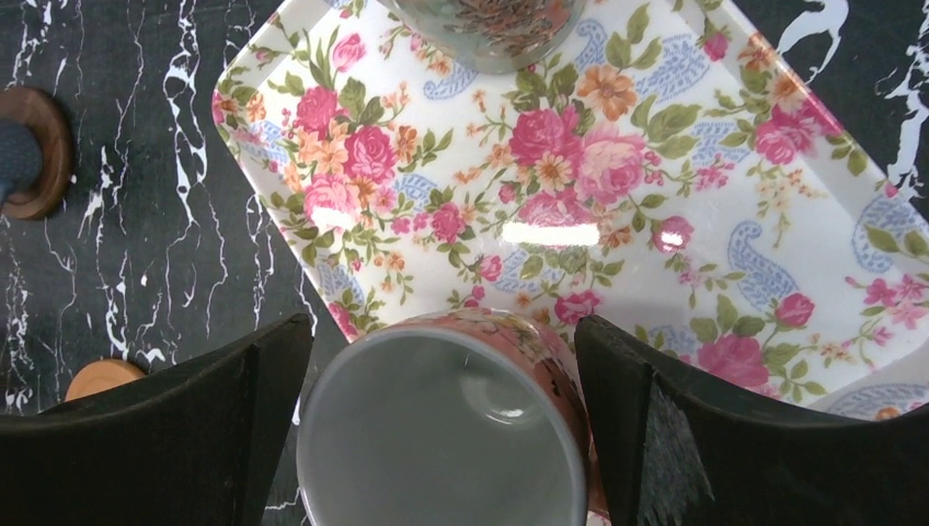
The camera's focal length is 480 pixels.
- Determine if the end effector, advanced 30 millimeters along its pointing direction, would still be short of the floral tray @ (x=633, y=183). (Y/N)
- Y
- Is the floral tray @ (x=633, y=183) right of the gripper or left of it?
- right
